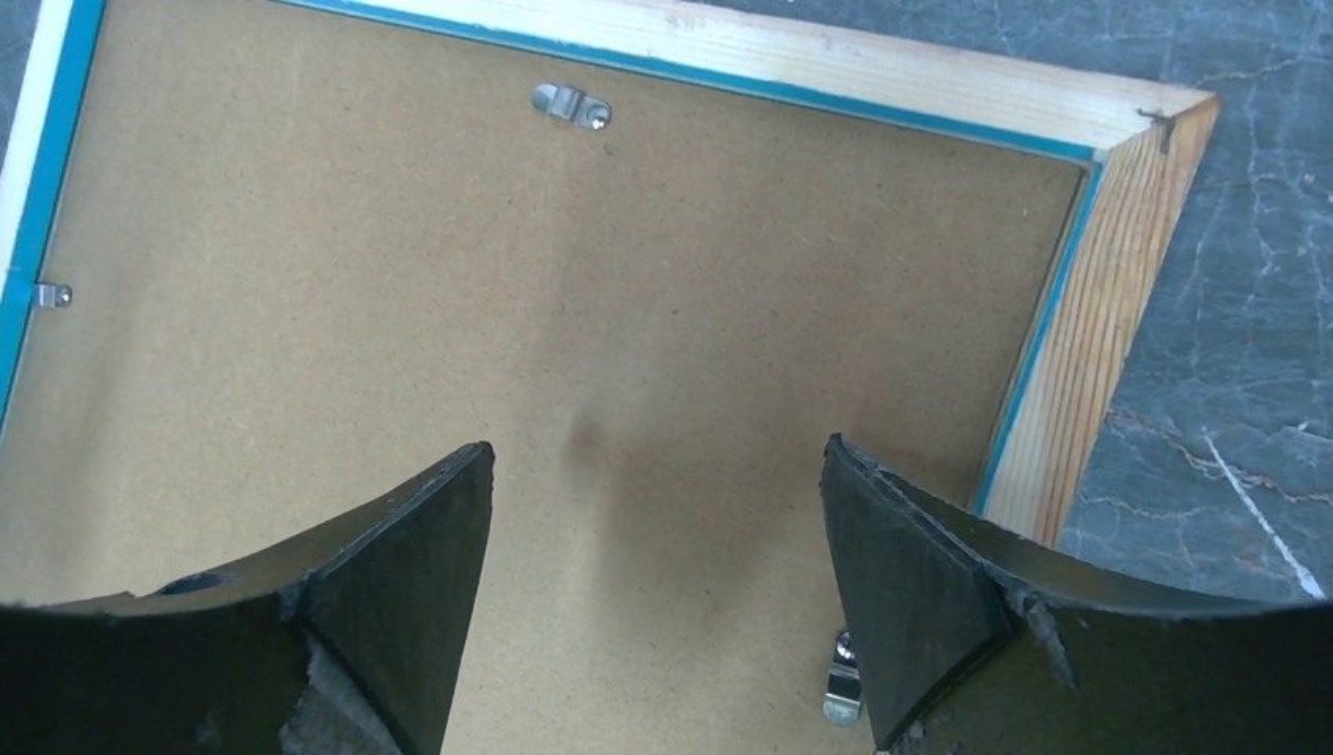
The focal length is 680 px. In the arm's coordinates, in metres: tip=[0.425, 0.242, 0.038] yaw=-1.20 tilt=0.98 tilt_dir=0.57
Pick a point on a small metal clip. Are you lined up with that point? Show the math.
Small metal clip: pixel (557, 101)
Going straight down, the gripper lands at: (684, 451)
Offset right in the image ≈ -0.034 m
Offset up in the image ≈ 0.093 m
Image right, in the arm's axes = (cos(yaw), sin(yaw)) = (cos(-1.20), sin(-1.20)) = (0.362, -0.932)
Image up, in the arm's axes = (-sin(yaw), cos(yaw)) = (0.932, 0.362)
Move = offset right × image right + offset up × image up = -0.034 × (0.362, -0.932) + 0.093 × (0.932, 0.362) = (0.074, 0.065) m
Target = tip + move = (0.425, 0.242) + (0.074, 0.065) = (0.499, 0.307) m
Length of the move = √(0.074² + 0.065²) = 0.098 m
Lined up (within 0.02 m)? 0.098 ≥ 0.02, so no
